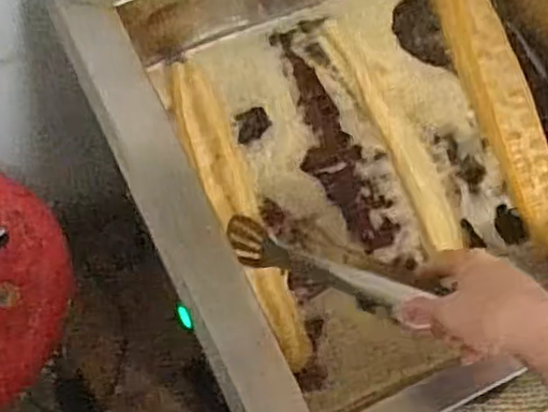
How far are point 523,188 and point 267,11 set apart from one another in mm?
324

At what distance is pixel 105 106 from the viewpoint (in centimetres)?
60.4

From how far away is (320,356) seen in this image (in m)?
0.704

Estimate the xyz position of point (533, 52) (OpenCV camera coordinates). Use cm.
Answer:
(27.8, -16.5, 81.1)

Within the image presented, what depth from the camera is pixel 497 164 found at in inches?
30.27

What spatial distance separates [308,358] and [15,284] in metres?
0.318

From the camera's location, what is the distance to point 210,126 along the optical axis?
73.5 cm

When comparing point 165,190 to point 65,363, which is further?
point 65,363

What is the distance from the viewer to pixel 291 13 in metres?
0.808

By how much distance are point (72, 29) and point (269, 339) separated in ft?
1.015

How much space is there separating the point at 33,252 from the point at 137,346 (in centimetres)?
46.0

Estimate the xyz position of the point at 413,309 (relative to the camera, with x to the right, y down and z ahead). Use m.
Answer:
(0.098, 0.073, 0.527)

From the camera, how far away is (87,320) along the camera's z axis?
1162mm

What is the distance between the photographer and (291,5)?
0.819 meters

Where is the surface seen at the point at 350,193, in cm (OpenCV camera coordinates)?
(7.7, -1.2, 75.7)

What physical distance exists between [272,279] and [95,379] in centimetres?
58.1

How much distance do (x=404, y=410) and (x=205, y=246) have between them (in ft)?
0.650

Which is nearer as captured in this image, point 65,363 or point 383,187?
point 383,187

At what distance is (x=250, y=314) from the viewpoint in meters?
0.571

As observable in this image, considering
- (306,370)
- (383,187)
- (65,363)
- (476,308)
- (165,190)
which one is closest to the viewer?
(476,308)

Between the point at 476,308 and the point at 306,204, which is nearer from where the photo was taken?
the point at 476,308

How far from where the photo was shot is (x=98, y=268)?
1.174 m

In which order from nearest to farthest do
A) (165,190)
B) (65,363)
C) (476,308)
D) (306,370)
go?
1. (476,308)
2. (165,190)
3. (306,370)
4. (65,363)
